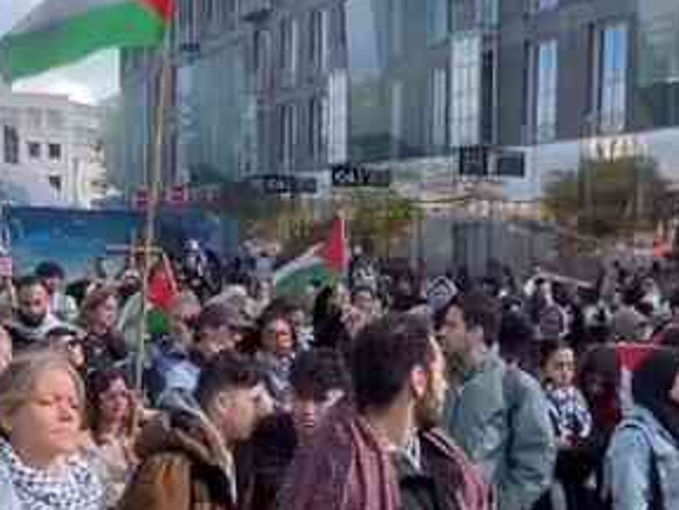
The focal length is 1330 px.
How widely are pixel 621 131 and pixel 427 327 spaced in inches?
1020

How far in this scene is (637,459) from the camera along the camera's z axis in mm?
5292

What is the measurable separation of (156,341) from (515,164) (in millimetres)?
21649

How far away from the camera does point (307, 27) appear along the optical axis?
50843 millimetres

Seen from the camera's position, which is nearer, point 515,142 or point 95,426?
point 95,426

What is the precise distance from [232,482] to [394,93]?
123 ft

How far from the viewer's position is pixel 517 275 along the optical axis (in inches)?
1198

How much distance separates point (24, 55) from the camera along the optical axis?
6788mm

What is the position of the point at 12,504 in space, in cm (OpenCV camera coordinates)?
(-73, 56, 302)

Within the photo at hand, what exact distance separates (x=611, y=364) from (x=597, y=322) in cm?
597

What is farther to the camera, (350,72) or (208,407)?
(350,72)

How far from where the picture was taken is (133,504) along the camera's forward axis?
387cm

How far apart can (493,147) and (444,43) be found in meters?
6.50

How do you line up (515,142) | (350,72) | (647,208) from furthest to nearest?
(350,72) → (515,142) → (647,208)

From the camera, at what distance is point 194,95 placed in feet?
207

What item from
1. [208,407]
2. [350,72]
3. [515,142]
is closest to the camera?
[208,407]

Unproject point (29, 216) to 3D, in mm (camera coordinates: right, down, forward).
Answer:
(-5897, -727, 25787)

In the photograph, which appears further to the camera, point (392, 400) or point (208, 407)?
point (208, 407)

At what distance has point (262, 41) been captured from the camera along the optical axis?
182ft

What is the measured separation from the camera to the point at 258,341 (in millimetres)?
7189

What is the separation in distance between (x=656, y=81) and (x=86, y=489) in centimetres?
2511

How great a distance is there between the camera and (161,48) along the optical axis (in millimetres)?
6389

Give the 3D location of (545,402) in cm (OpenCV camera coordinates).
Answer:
(95, 68, 603)
